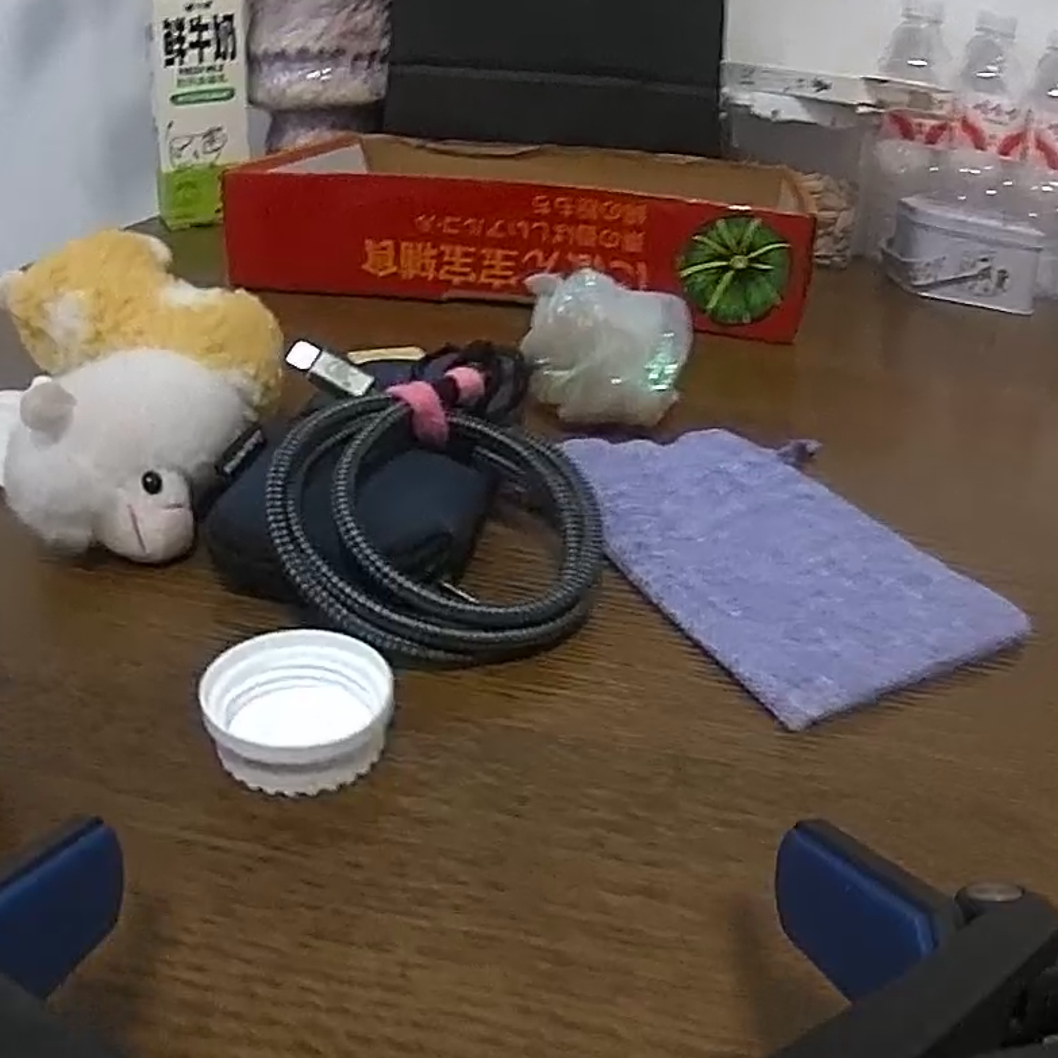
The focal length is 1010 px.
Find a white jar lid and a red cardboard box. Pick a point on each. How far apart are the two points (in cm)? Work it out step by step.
White jar lid: at (296, 710), depth ≈ 20.7 cm
Red cardboard box: at (364, 215), depth ≈ 52.1 cm
Difference in the image plane ≈ 22.9 cm
Depth difference = 52.1 − 20.7 = 31.4 cm
Straight-line distance = √(difference in the image plane² + depth difference²) = √(22.9² + 31.4²) = 38.9 cm
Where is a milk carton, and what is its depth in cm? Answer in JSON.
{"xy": [197, 2], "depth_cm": 66.7}
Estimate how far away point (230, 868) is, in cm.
18.8
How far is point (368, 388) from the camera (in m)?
0.29
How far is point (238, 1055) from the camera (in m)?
0.15
